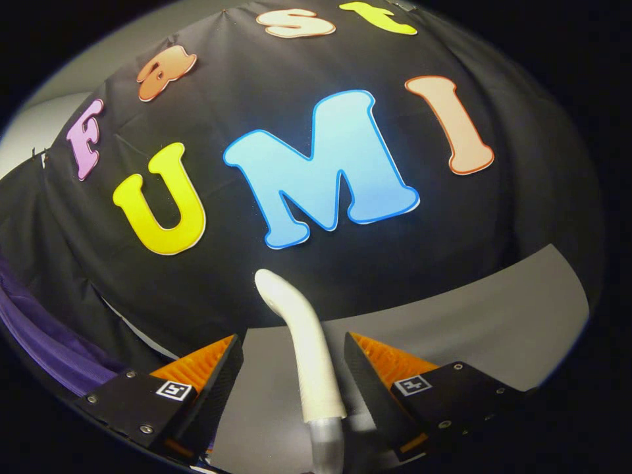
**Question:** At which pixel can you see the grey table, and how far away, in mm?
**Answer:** (453, 322), 193 mm

